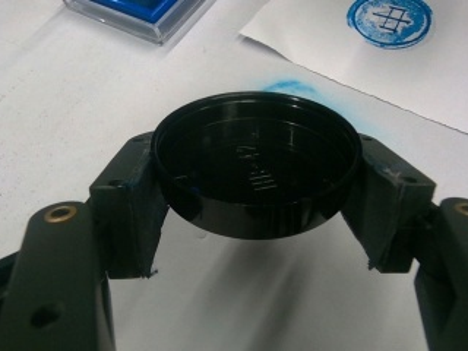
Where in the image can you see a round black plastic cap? (256, 164)
